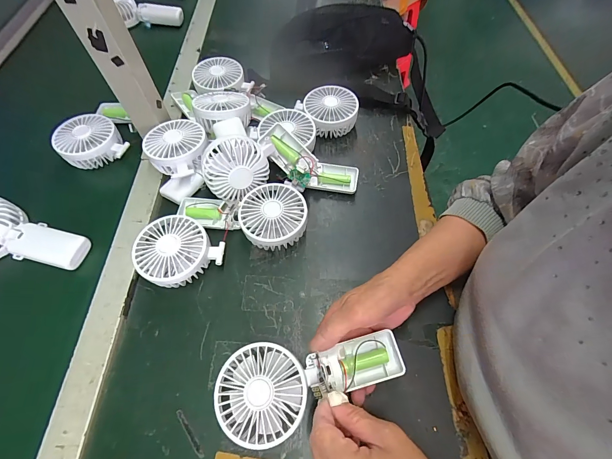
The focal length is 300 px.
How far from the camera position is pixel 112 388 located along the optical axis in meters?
0.322

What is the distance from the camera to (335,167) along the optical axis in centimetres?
45.1

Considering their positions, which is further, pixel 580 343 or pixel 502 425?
pixel 502 425

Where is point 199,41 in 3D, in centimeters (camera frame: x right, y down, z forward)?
(-22.1, -38.8, 62.1)

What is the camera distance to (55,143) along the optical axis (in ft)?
1.456

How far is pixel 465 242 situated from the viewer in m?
0.330

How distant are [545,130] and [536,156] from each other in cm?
2.5

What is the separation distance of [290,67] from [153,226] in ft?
1.231

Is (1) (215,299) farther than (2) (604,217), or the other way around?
(1) (215,299)

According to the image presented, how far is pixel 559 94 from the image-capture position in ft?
5.441

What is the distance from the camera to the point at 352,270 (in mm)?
389

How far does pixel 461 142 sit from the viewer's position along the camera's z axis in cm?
141.3

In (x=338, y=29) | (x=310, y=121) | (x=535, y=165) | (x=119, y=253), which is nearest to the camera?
(x=535, y=165)

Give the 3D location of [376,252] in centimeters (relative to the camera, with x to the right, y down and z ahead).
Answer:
(9.4, 3.0, 40.0)

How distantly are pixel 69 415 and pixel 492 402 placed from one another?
0.406m

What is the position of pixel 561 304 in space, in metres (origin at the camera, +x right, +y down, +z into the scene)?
(0.185, 0.055, 0.218)

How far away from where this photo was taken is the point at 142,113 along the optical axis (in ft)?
1.421

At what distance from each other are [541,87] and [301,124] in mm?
2027

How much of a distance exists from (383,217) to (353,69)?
1.076ft

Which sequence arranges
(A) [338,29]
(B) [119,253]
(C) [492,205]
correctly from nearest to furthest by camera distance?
(C) [492,205]
(B) [119,253]
(A) [338,29]

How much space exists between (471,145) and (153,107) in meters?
1.418

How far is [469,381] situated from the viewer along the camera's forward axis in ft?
0.920

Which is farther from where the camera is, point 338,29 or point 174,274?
point 338,29
